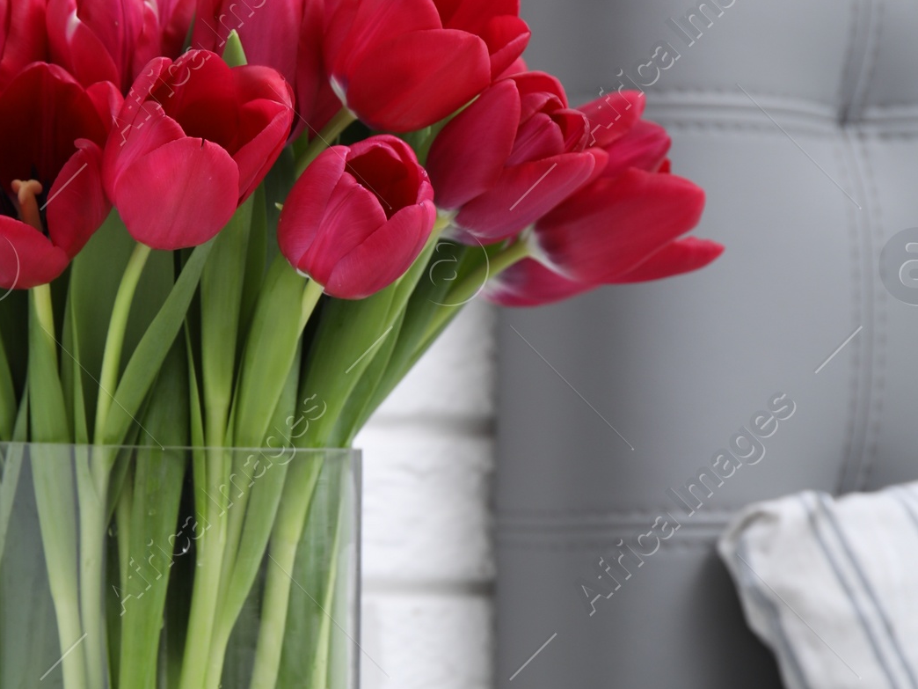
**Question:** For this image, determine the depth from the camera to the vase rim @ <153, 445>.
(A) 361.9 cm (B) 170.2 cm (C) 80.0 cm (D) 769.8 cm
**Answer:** (C) 80.0 cm

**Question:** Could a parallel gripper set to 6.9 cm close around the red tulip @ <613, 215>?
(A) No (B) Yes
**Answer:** (B) Yes

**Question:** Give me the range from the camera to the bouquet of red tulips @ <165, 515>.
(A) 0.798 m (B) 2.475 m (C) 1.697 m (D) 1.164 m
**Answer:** (A) 0.798 m

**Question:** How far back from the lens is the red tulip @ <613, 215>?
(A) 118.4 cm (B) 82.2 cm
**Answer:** (B) 82.2 cm

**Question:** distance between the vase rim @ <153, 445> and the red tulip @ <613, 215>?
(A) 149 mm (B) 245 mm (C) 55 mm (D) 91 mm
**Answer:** (A) 149 mm

